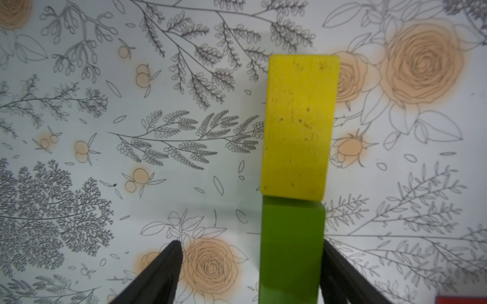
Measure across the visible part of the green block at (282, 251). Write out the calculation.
True size ≈ 2.9 cm
Opposite edges: (260, 250), (322, 253)
Apparent size = √((322 − 260)² + (253 − 250)²) = 62 px
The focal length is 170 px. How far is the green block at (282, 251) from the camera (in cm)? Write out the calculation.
Distance = focal length × true size ÷ apparent size = 170 × 2.9 ÷ 62 = 8.0 cm
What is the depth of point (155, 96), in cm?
11.1
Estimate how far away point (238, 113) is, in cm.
10.6
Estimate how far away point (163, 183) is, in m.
0.118
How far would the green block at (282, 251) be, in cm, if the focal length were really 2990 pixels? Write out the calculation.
Distance = focal length × true size ÷ apparent size = 2990 × 2.9 ÷ 62 = 139.9 cm
